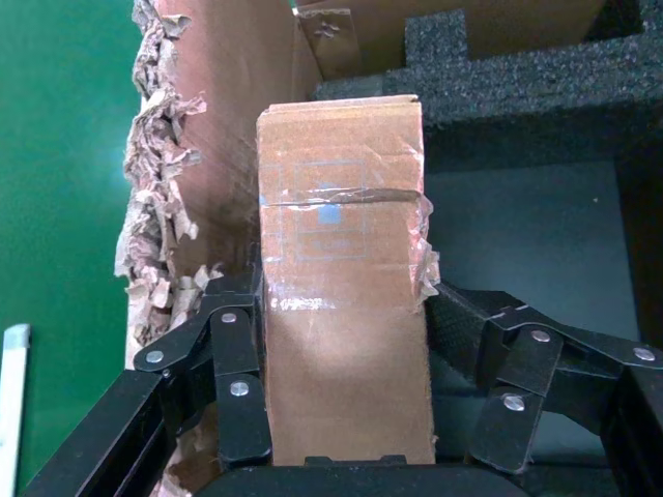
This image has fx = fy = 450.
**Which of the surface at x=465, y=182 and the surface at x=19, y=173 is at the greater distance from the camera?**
surface at x=19, y=173

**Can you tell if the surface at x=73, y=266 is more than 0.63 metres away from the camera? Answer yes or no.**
No

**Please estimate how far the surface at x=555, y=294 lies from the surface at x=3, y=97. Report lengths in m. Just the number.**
0.532

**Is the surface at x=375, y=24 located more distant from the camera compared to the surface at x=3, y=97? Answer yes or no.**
No

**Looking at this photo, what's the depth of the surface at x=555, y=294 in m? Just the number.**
0.337

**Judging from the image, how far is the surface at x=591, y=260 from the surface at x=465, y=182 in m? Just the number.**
0.104

